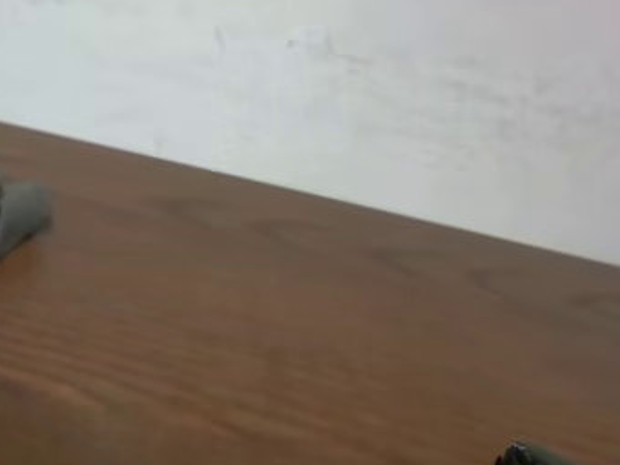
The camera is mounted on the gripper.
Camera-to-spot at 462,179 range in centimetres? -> 64.1 cm.
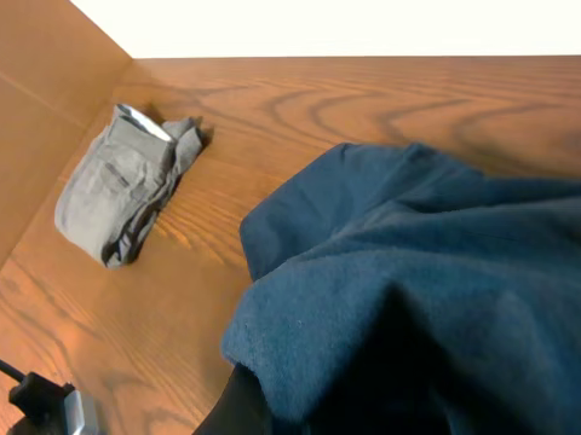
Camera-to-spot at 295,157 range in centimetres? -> 55.6 cm.
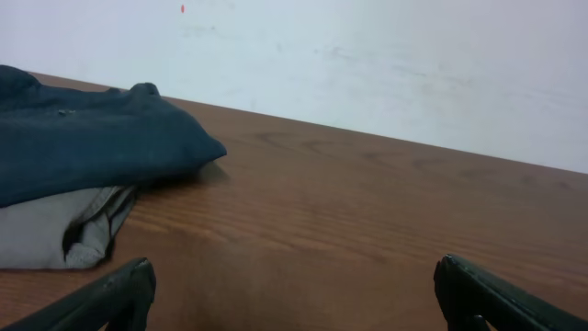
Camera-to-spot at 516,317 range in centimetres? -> 6.3 cm.
